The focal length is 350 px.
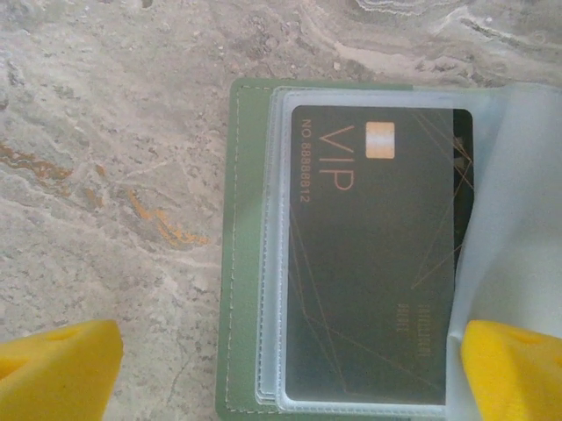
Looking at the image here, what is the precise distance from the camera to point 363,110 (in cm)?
10.3

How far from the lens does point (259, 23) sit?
120mm

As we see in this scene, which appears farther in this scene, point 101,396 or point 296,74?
point 296,74

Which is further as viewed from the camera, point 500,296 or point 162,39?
point 162,39

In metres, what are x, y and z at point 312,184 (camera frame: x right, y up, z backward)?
(0.008, 0.008, -0.103)

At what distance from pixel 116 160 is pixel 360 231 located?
0.086 meters

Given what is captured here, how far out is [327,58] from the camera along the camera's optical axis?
0.385 feet

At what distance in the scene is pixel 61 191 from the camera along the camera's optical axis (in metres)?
0.119

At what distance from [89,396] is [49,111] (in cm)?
9.8

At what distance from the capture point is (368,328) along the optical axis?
0.098 metres

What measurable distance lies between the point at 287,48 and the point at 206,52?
1.12 inches

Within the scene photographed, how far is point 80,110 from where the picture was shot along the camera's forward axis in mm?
121

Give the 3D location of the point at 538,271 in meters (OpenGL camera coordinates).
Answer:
(0.071, -0.017, -0.095)

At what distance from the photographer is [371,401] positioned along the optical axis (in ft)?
0.318

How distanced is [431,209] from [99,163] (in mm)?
110

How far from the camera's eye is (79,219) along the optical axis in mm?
117
